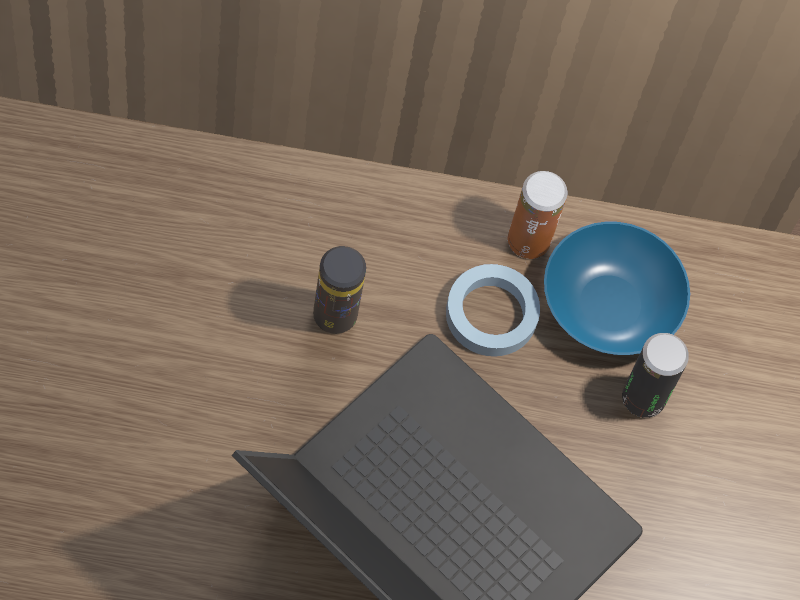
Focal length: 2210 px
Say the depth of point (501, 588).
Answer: ~2.50 m.
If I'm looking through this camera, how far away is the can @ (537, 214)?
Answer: ~2.58 m.
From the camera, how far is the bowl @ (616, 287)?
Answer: ~2.68 m.
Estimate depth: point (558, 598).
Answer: ~2.50 m.
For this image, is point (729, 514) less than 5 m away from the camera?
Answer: Yes.
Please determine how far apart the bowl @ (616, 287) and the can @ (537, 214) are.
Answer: ~0.16 m.
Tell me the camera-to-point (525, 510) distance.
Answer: ~2.54 m.
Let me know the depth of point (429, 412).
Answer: ~2.58 m.
